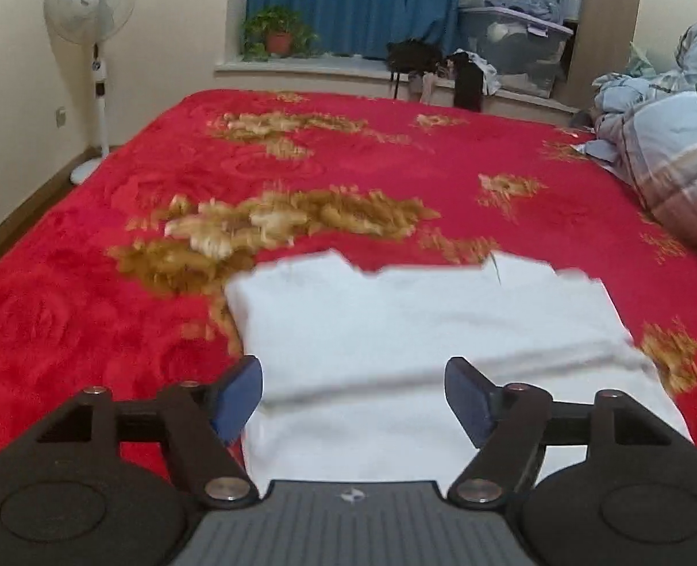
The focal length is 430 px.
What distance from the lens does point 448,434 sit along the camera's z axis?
0.342m

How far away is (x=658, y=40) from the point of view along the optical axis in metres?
1.676

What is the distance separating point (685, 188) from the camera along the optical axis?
77.2 cm

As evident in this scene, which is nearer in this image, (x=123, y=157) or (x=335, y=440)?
(x=335, y=440)

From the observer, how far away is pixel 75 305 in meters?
0.428

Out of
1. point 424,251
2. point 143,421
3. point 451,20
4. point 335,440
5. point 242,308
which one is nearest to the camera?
point 143,421

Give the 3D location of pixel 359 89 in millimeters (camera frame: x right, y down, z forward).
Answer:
(53, -969, 2001)

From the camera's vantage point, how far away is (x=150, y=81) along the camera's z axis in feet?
5.900

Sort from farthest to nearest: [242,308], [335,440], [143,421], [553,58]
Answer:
[553,58] > [242,308] > [335,440] > [143,421]

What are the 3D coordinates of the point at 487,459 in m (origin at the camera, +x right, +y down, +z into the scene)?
(0.025, 0.032, 0.069)

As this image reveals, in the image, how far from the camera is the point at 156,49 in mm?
1713

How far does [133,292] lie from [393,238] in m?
0.384

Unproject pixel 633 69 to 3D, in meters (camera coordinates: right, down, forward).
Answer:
(1.220, -0.896, 1.357)

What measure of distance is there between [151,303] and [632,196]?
1.257m

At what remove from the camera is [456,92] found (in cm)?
201.0

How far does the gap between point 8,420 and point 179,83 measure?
1.984 meters

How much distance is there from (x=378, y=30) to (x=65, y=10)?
5.996 feet

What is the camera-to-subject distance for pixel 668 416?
0.367 metres

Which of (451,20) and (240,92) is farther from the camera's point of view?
(451,20)

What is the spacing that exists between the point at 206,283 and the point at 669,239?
1023mm

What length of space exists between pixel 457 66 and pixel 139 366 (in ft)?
7.192

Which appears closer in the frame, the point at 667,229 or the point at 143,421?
the point at 143,421

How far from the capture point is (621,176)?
3.868ft
